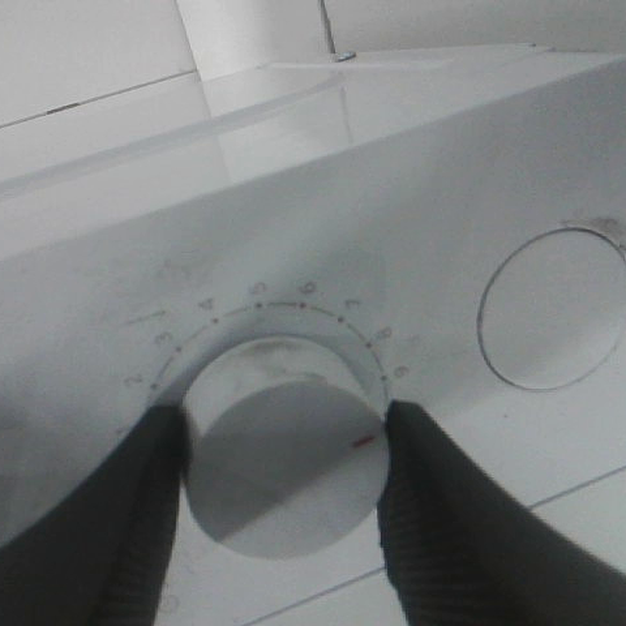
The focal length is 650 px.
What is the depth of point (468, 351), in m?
0.133
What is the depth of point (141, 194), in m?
0.125
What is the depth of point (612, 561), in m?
0.164
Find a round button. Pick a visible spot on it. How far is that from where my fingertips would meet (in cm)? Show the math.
Where the fingertips would meet: pixel (276, 457), depth ≈ 12.0 cm
Round button: pixel (556, 312), depth ≈ 13.5 cm
Ahead = object depth − fingertip depth = 13.5 − 12.0 = 1.5 cm
Right of the fingertips ≈ 5.7 cm
Down from the fingertips ≈ -2.6 cm
Total distance = √(ahead² + right² + down²) = √(1.5² + 5.7² + (-2.6)²) = 6.4 cm
